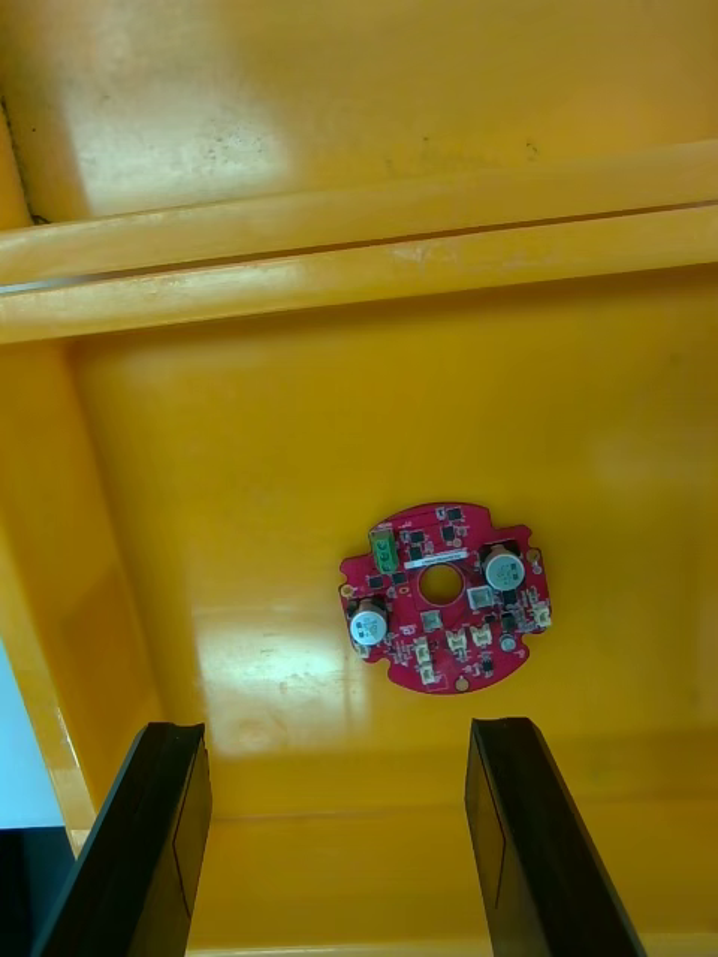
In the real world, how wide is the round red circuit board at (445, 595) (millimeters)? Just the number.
89
